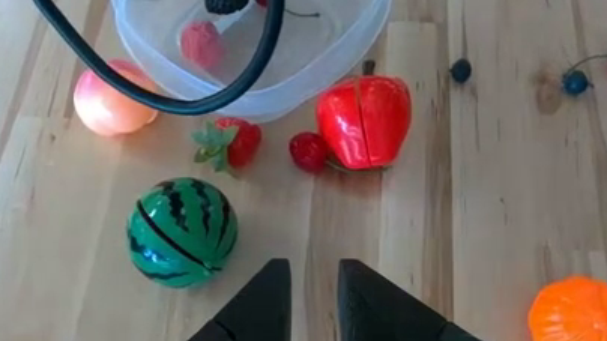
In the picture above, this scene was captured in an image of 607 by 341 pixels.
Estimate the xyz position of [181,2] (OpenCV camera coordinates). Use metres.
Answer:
(-0.097, -0.132, 0.386)

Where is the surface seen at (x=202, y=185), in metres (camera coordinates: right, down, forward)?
(-0.057, 0.009, 0.268)

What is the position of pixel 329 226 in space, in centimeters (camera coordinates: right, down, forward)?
(1.6, 3.5, 30.4)

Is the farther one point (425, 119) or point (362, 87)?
point (425, 119)

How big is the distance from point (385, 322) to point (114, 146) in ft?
0.98

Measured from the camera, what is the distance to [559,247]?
29.4 centimetres

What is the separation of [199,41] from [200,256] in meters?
0.17

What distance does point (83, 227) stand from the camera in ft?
1.01

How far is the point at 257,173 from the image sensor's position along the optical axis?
0.32 meters

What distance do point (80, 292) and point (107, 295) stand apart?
1.8 cm

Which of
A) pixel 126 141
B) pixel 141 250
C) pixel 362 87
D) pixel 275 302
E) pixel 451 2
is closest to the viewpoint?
pixel 275 302

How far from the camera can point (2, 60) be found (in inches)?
14.58

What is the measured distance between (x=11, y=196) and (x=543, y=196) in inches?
13.70

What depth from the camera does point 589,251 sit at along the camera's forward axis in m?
0.29

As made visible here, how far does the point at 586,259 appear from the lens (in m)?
0.29

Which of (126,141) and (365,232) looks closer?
(365,232)

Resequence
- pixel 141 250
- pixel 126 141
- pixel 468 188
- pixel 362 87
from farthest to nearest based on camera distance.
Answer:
pixel 126 141 > pixel 468 188 > pixel 362 87 > pixel 141 250

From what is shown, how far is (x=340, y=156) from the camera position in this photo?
0.30 metres

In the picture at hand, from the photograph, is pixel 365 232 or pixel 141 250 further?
pixel 365 232

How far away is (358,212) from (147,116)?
154 millimetres

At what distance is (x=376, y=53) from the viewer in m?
0.36

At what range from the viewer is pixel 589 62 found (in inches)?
13.74
